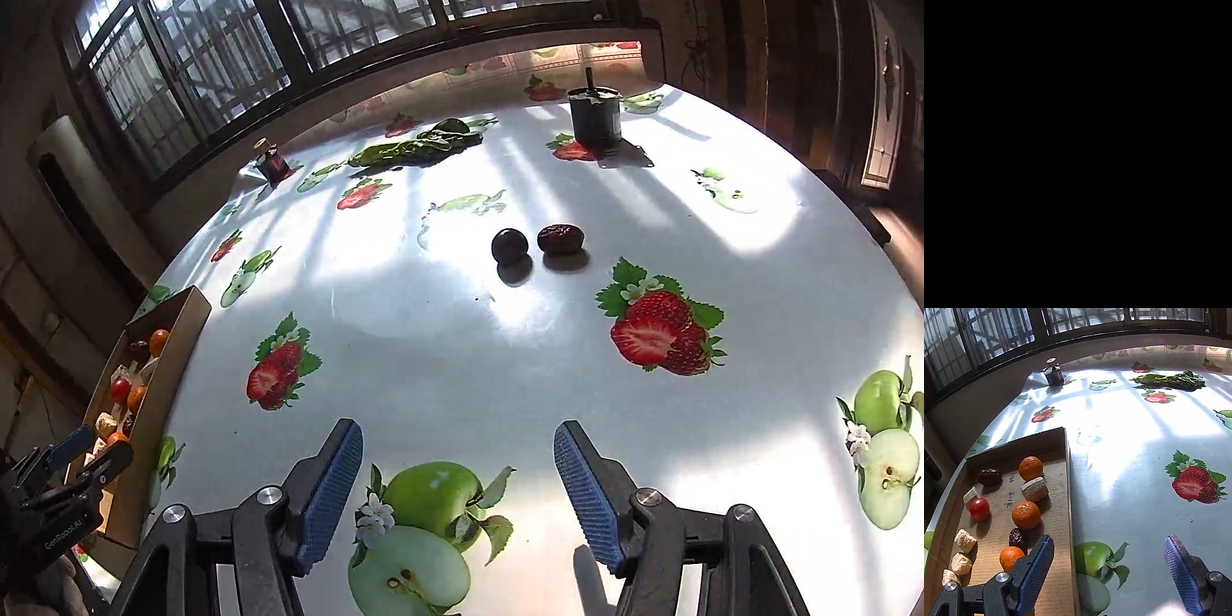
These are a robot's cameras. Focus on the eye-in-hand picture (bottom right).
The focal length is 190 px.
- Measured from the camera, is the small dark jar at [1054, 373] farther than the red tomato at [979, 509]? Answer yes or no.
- Yes.
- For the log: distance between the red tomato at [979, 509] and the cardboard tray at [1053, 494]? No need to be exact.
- Roughly 104 mm.
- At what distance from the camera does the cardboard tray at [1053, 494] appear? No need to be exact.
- Roughly 245 mm.
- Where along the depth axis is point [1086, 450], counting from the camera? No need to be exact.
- Roughly 301 mm.
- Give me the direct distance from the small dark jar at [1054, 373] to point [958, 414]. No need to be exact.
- Roughly 1371 mm.
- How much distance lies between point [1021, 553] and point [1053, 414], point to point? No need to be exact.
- Roughly 338 mm.
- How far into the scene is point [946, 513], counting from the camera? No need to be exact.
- Roughly 243 mm.
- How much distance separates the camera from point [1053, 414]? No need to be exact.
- Roughly 443 mm.
